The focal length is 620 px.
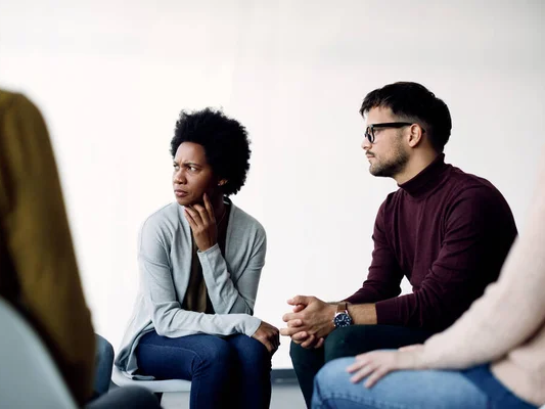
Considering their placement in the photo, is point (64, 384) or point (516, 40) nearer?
point (64, 384)

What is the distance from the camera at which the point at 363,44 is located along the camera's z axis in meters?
4.04

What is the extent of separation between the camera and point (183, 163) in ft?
7.48

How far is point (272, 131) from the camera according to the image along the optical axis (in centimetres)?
391

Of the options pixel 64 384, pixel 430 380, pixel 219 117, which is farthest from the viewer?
pixel 219 117

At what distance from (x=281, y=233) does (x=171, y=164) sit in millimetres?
815

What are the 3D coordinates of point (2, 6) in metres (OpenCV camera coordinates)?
(-1.65, -1.21, 3.82)

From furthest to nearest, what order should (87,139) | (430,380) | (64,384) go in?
(87,139) → (430,380) → (64,384)

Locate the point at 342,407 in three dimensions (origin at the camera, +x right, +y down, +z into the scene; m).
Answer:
(0.13, 0.37, 1.12)

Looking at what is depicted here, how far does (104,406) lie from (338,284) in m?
3.05

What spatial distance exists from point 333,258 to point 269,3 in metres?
1.68

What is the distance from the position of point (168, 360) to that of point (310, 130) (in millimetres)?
2267

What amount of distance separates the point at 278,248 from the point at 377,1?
1.76 m

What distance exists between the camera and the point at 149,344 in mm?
2044

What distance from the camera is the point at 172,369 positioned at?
198 centimetres

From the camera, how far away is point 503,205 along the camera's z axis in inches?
74.0

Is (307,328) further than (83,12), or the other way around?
(83,12)

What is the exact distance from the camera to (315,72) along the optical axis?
3.98m

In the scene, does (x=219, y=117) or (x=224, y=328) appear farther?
(x=219, y=117)

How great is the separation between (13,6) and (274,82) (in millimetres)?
1662

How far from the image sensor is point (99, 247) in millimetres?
3841

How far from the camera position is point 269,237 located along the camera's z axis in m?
3.89

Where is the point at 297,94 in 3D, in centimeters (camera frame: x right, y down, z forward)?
(16, -70, 395)
